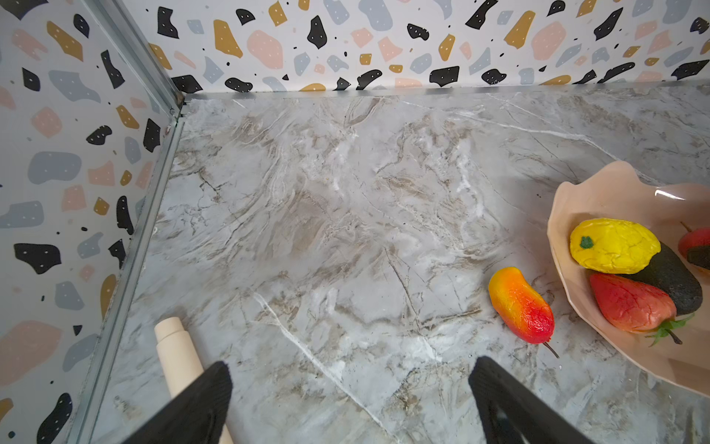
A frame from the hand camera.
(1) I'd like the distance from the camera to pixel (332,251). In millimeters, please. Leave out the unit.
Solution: 342
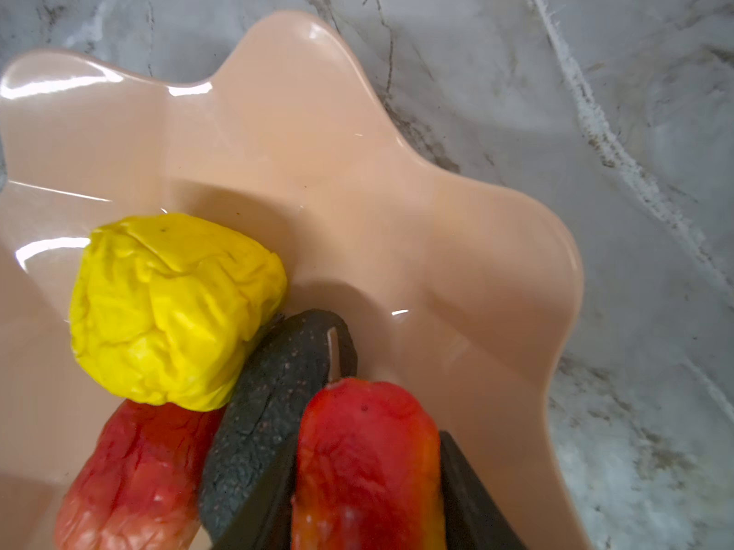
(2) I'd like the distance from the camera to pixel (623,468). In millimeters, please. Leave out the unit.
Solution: 137
